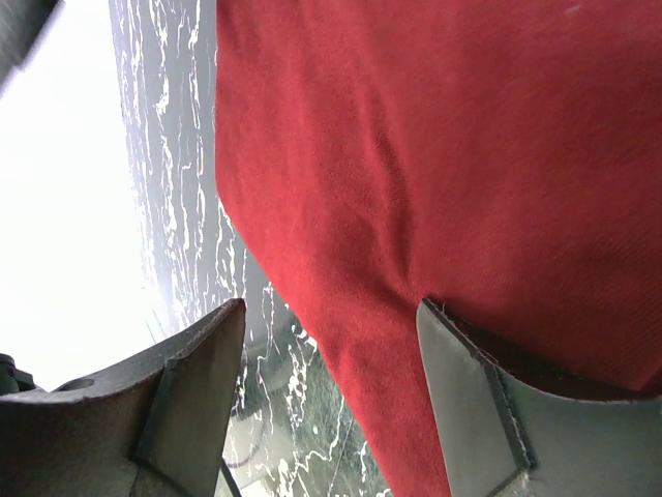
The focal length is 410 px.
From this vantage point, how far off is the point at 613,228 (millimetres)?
The camera is 88 millimetres from the point at 613,228.

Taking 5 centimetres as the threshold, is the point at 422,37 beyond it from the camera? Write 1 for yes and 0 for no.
1

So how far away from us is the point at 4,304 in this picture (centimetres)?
Looks like 71.2 centimetres.

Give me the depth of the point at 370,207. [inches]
That's 5.8 inches.

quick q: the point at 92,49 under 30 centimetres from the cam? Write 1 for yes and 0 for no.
0

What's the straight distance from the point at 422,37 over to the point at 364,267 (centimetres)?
My estimate is 8.2 centimetres.

